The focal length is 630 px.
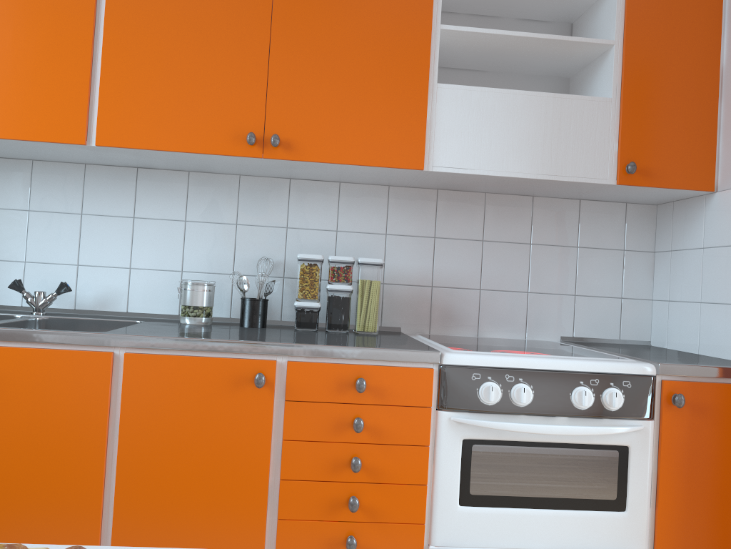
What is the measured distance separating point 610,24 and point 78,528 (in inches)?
88.4

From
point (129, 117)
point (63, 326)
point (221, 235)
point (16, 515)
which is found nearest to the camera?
point (16, 515)

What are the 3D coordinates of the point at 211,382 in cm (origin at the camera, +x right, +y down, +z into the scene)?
(-36, 30, 167)

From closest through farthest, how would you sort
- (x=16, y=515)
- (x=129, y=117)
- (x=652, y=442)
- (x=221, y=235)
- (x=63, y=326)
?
(x=16, y=515), (x=652, y=442), (x=129, y=117), (x=63, y=326), (x=221, y=235)

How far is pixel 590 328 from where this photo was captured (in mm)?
2444

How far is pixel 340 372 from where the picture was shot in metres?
1.70

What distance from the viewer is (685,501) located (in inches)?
69.4

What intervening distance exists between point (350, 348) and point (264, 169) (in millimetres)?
819

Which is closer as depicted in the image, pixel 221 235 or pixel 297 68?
pixel 297 68

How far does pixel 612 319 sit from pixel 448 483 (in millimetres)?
1123

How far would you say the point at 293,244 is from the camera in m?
2.36

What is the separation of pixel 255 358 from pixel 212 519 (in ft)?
1.42

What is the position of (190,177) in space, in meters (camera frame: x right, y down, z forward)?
(-0.58, -0.33, 2.34)

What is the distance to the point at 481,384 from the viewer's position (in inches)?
67.5

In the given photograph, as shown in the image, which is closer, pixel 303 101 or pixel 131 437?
pixel 131 437

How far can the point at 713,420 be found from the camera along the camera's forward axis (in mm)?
1773

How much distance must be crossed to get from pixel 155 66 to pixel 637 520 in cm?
195

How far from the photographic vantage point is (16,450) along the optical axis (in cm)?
163

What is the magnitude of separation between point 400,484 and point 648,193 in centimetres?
135

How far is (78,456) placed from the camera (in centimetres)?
164

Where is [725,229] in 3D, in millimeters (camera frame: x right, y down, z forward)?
(1235, -122, 2061)

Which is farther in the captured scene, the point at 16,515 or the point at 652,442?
the point at 652,442

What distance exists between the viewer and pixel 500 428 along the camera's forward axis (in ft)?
5.52
